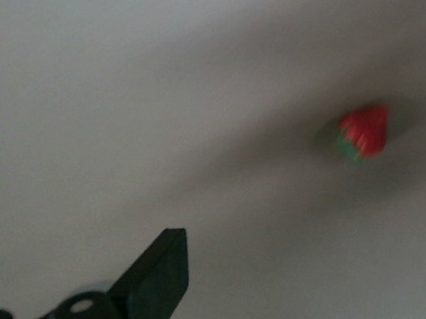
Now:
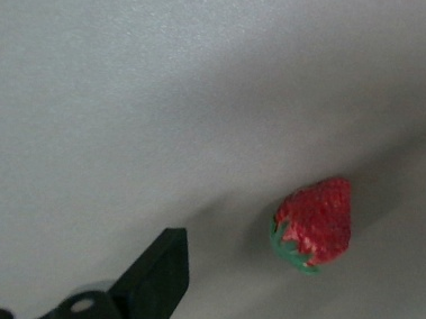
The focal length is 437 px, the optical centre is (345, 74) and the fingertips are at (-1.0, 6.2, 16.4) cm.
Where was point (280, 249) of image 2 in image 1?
[341, 145]
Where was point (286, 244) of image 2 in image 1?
[345, 142]
